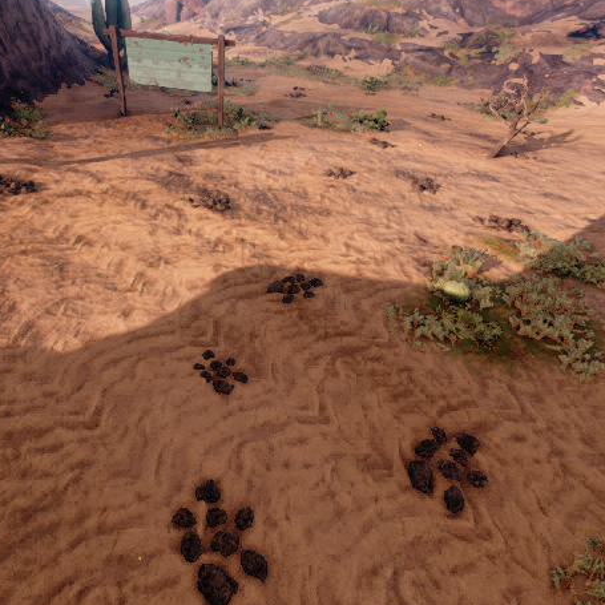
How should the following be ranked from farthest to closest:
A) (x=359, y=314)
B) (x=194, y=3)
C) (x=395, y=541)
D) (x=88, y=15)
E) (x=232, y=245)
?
(x=88, y=15)
(x=194, y=3)
(x=232, y=245)
(x=359, y=314)
(x=395, y=541)

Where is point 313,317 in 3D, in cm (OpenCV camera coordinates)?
(10, 15, 504)

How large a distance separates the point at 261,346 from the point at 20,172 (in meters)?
6.24

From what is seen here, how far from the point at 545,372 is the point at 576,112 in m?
15.6

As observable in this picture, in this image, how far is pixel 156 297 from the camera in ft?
16.3

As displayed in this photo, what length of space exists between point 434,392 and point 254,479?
6.58 feet

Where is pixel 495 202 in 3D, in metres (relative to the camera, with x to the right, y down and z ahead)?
(3.84, -2.05, 8.85)

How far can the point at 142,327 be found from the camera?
453 cm

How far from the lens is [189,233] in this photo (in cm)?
633

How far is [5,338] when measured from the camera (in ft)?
13.5

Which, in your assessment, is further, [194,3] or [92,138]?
[194,3]

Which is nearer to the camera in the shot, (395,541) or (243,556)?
(243,556)

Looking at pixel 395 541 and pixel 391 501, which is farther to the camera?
pixel 391 501

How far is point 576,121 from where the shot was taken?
50.3 ft

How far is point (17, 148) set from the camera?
26.7 feet

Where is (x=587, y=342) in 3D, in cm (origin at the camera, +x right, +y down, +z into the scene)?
(328, 44, 531)

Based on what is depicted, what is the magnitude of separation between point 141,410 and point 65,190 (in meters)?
5.29

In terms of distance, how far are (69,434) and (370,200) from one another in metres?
6.64

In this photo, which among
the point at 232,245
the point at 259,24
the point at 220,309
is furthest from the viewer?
the point at 259,24

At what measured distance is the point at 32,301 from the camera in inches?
183

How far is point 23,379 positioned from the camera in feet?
12.4

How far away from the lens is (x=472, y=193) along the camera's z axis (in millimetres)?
9200

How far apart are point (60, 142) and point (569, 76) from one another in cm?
1905
